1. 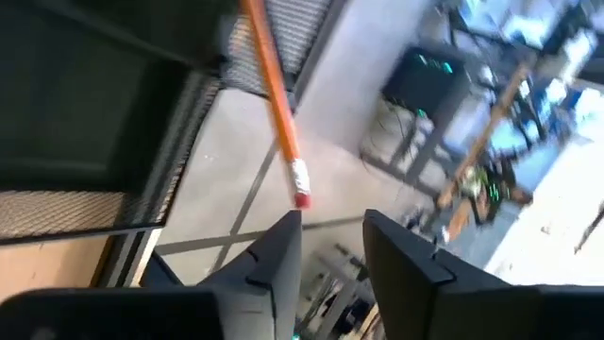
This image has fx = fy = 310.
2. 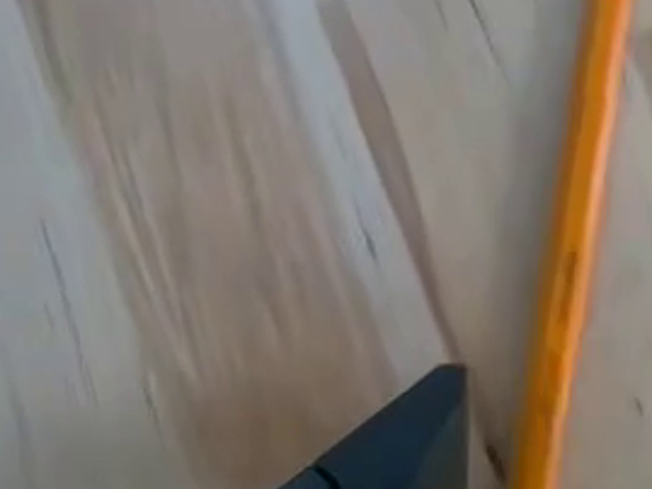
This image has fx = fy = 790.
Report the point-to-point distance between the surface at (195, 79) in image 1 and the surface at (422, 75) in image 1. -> 2.6 m
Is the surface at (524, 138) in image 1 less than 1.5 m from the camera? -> No
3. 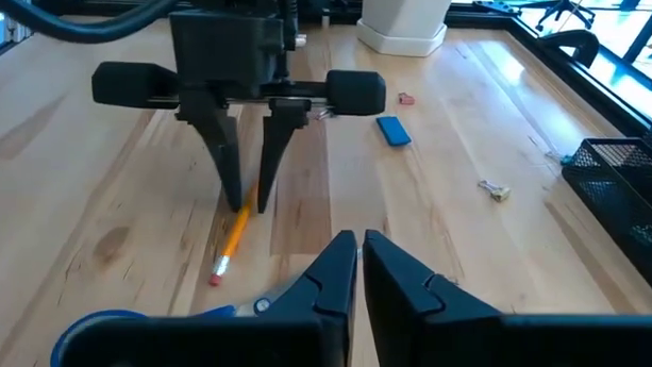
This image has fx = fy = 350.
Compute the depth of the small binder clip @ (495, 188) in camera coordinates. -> 0.3 m
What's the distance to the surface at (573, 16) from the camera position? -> 3.0 m
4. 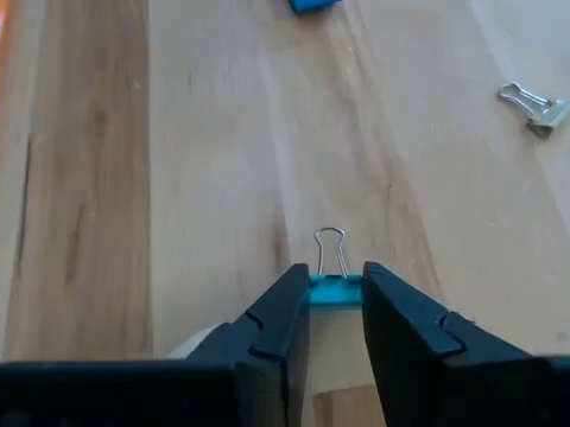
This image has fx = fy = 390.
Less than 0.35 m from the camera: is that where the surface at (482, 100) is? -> Yes
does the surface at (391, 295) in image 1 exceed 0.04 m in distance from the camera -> Yes
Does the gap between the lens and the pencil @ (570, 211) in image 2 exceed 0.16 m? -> No
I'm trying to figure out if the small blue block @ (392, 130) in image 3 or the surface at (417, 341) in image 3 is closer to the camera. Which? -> The surface at (417, 341) in image 3
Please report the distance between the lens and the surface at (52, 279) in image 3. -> 0.2 m
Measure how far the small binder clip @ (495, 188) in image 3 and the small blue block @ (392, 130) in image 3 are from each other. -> 0.1 m
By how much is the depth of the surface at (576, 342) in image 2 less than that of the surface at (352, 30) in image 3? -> 0.4 m
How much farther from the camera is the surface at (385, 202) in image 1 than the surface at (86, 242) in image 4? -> 4.0 m
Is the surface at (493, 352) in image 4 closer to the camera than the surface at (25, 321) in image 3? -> Yes
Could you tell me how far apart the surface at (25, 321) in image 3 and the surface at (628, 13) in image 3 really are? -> 4.7 m
